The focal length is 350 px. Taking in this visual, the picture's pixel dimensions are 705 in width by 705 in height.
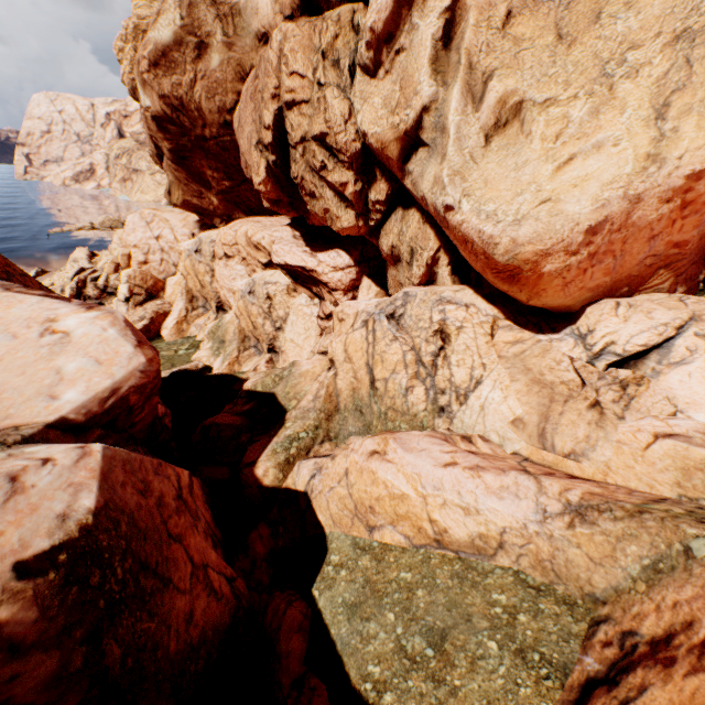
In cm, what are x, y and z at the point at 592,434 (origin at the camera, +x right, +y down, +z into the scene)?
(715, 245, 1052)

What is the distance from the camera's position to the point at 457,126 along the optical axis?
35.8ft

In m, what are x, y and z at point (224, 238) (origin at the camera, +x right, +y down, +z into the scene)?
(-10.23, -9.09, 28.11)

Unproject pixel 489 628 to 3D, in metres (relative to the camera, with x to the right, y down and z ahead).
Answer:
(2.98, 6.00, 7.66)

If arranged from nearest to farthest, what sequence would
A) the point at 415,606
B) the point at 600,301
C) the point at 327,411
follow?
the point at 415,606, the point at 600,301, the point at 327,411

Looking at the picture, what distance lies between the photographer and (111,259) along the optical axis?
127 feet

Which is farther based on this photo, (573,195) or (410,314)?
(410,314)

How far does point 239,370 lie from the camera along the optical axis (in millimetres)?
27734

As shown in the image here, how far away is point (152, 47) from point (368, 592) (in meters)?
31.7

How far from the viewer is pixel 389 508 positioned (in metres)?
10.4

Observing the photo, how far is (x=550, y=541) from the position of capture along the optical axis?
827 centimetres

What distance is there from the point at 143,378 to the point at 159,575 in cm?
591

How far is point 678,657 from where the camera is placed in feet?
17.3

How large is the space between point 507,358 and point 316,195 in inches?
458

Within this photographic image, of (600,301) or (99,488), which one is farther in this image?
(600,301)

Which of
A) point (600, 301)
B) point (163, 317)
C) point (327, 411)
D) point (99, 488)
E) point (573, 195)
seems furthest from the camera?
point (163, 317)

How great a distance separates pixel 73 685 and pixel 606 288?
1721cm

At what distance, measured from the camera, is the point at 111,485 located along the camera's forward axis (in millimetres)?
6828

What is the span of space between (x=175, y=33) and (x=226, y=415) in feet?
77.7

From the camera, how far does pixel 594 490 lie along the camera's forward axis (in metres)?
8.68

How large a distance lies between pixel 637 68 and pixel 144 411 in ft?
62.4

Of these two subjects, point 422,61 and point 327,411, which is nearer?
point 422,61

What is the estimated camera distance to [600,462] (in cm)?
1016
